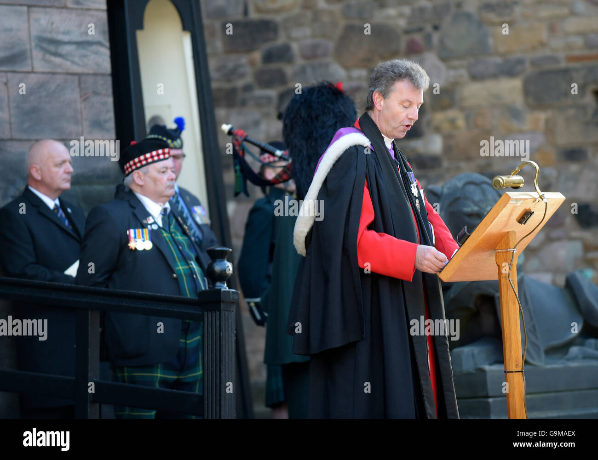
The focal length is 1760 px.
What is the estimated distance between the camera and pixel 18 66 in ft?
30.9

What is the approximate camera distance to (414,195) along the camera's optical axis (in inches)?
260

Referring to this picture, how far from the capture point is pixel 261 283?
1062 centimetres

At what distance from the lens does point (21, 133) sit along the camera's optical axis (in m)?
9.34

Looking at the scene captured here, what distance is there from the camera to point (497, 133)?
15570mm

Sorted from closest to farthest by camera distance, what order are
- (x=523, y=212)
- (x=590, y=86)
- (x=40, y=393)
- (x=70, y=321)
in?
(x=523, y=212) → (x=40, y=393) → (x=70, y=321) → (x=590, y=86)

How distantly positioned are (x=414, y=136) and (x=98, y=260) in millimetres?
8445

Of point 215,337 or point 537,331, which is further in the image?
point 537,331

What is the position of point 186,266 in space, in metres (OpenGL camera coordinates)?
(-0.53, -0.17, -8.27)

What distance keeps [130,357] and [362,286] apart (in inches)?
75.0

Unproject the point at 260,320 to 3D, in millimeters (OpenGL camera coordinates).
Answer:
(-228, -528, -10305)

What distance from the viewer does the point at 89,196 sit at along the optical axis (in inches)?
387

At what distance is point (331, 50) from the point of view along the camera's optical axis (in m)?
16.6

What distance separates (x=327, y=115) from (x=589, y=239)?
710cm

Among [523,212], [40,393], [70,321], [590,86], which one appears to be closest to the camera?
[523,212]

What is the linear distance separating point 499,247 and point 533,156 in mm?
9758

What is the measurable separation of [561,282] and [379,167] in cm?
887

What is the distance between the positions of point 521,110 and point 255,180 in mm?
5540

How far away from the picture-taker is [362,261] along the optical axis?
19.8 feet

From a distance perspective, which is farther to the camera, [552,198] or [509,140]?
[509,140]

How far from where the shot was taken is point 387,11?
53.2ft

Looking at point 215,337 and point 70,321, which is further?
point 70,321

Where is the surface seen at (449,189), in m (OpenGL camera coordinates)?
(0.80, 0.22, -9.36)
